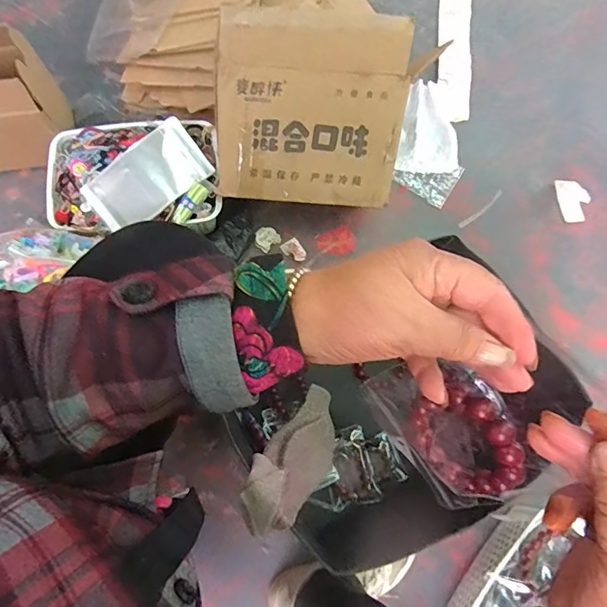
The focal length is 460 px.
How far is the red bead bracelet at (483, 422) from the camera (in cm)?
29.1
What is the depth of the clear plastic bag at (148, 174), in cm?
74.6
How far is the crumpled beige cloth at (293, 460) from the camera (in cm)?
64.3
